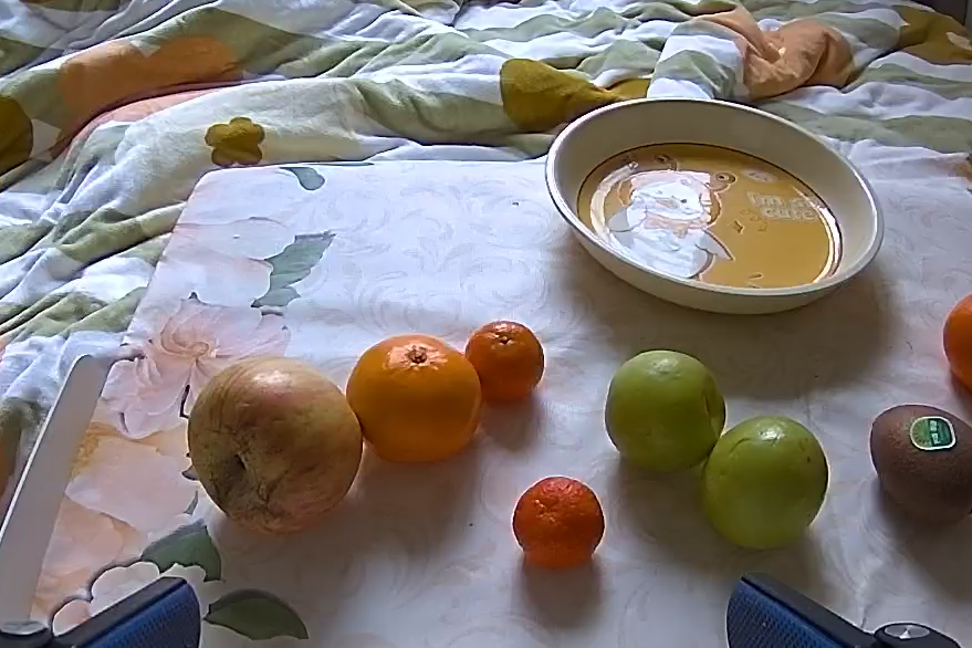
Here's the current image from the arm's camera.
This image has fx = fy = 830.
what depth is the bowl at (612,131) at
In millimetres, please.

497

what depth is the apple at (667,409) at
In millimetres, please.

326

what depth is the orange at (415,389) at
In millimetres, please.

336

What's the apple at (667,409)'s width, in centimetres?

5.0

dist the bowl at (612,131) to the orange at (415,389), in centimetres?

25.7

